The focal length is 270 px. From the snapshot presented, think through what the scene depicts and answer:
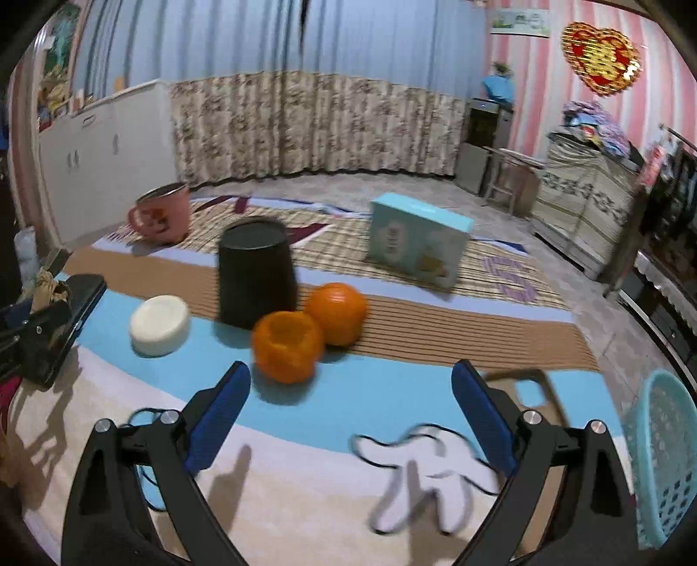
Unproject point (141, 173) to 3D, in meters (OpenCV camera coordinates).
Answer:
(-1.259, -0.675, 1.152)

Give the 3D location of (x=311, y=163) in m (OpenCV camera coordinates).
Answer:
(-0.340, -1.083, 2.194)

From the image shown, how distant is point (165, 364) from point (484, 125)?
2913 mm

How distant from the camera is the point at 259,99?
1636 mm

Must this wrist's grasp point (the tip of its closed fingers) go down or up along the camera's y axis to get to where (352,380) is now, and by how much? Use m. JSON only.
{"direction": "down", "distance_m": 0.029}

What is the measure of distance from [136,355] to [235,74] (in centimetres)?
220.9

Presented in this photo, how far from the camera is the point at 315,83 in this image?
1.73m

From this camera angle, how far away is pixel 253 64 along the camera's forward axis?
1.43 meters

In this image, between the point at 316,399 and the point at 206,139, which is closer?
the point at 316,399

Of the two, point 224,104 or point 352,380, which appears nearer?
point 352,380

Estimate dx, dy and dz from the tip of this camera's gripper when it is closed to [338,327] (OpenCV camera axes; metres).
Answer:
(-0.009, -0.007, 0.056)

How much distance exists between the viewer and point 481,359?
0.20 metres

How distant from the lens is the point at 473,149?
2.26 meters

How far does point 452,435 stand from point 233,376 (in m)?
0.14

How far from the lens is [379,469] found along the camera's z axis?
127 mm

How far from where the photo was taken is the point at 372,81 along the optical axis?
6.110 feet

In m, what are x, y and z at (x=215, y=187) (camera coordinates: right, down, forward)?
(-1.107, -0.813, 1.921)

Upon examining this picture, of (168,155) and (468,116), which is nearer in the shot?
(168,155)

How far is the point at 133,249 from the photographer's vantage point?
282 mm

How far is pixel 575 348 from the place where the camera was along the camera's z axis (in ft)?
0.67

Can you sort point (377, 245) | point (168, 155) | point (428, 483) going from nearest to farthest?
point (428, 483) < point (377, 245) < point (168, 155)

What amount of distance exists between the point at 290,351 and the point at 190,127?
2.21 metres

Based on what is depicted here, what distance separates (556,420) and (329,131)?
2421 mm

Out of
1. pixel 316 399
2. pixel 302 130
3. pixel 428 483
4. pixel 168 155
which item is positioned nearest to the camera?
pixel 428 483

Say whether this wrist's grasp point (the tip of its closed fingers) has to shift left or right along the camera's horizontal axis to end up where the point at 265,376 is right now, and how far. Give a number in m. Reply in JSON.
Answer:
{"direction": "left", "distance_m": 0.059}

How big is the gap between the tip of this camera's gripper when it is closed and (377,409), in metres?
0.06

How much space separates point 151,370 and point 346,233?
0.28 metres
